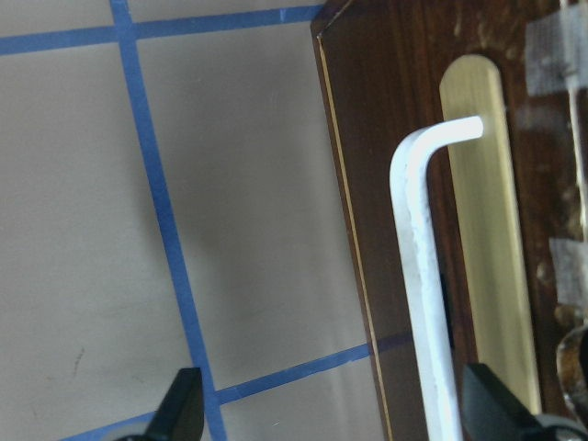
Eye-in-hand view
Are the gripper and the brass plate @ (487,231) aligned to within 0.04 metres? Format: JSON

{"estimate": false}

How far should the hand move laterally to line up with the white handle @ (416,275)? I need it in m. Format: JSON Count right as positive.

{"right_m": 0.030}

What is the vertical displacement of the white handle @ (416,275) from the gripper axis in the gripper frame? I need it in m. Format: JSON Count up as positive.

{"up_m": 0.040}

